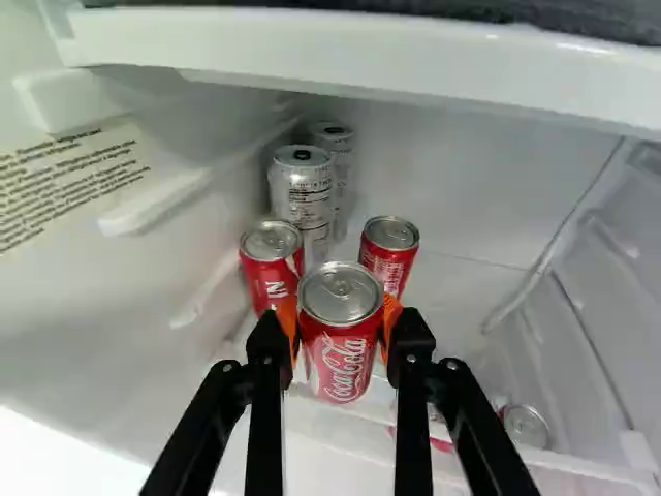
Prompt: How far does the camera sit from the red can at (343, 358), in centimetres? Tell me briefly.
Response: It's 13.7 cm away.

Prompt: Which is nearer to us in this shot, the surface at (556, 87) or the surface at (576, 160)? Tell me briefly.
Response: The surface at (556, 87) is closer to the camera.

Prompt: What distance separates the surface at (84, 140) from the camera, in centimetres? Tell me briefly.
Response: I'd estimate 10.3 cm.

Prompt: Which is nearer to the camera, would you say: the surface at (275, 291) or the surface at (464, 272)? Tell me briefly.
Response: It looks like the surface at (275, 291) is nearer.

